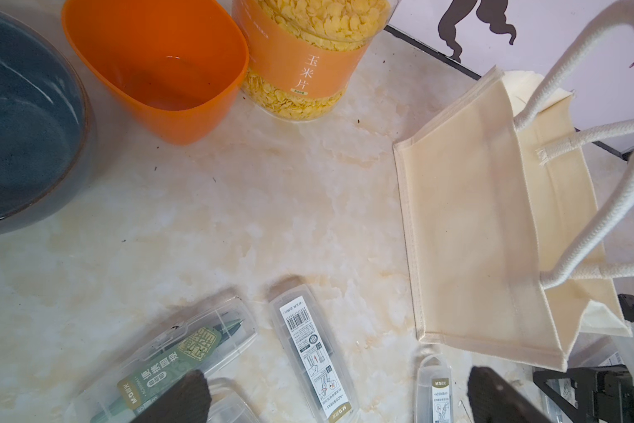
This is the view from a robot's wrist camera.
Prompt: The orange cup is the destination. Which way should the canvas bag at (503, 220) be pushed: left or right?
Response: Left

Prompt: Up or down in the image: which way must the dark blue bowl at (13, 126) move to reach the orange cup?
Response: Up

Prompt: Should the gripper move right or left so that it ends up farther from the dark blue bowl at (13, 126)?
Response: Right

Prompt: If the robot picked up the dark blue bowl at (13, 126) and carried it over to the canvas bag at (503, 220), would it move up or down in the image?
Response: Down

